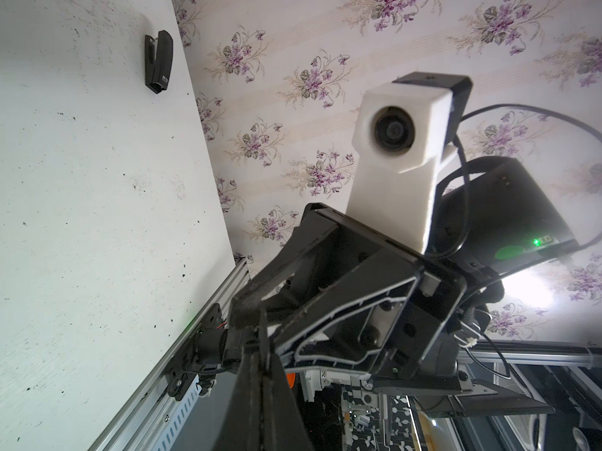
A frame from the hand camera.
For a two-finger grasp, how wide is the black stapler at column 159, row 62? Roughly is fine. around 5 cm
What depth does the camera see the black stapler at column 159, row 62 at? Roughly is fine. around 48 cm
